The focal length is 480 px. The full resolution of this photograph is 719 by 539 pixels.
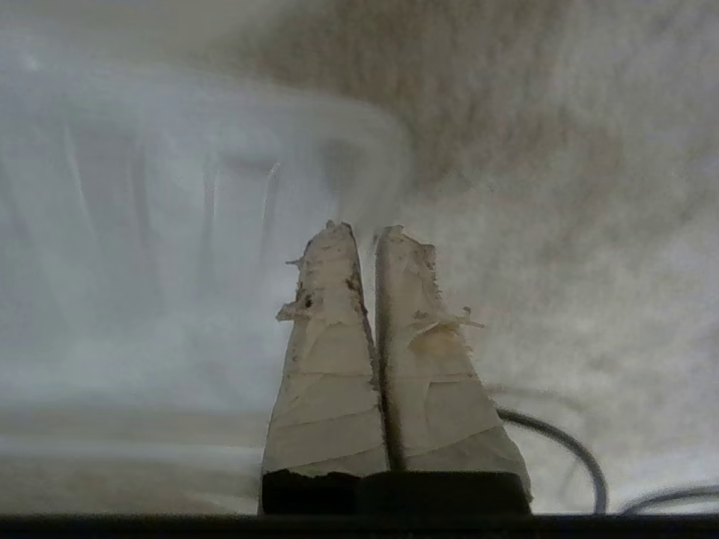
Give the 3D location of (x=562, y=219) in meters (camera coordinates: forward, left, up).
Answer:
(0.137, -0.056, 0.014)

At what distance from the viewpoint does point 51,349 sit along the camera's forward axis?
0.169m

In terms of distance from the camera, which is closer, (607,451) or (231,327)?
(231,327)

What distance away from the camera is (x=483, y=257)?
0.147m

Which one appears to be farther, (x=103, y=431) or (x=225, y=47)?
(x=103, y=431)

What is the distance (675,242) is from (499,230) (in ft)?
0.168

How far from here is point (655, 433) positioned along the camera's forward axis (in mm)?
247

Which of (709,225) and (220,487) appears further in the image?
(220,487)

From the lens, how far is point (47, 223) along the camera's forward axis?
12.6cm

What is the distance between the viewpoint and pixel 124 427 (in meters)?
0.220

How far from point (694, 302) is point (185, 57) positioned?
173mm

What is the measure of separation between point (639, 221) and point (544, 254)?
26mm

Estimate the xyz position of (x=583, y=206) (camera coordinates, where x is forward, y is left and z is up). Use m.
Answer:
(0.135, -0.061, 0.017)

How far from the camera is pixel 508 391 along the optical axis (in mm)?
208

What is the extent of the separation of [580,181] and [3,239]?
0.160 metres

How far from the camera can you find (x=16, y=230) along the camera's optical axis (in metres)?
0.127

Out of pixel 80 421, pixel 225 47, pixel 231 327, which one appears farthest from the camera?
pixel 80 421

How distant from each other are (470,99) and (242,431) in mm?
184

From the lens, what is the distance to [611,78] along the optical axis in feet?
0.369

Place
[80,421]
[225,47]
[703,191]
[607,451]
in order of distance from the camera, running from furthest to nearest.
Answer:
[607,451] → [80,421] → [703,191] → [225,47]

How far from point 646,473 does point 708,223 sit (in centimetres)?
21.3

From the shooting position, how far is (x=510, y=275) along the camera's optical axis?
15.2 cm

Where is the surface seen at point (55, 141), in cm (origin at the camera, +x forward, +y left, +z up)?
(10.9, 7.3, 3.1)
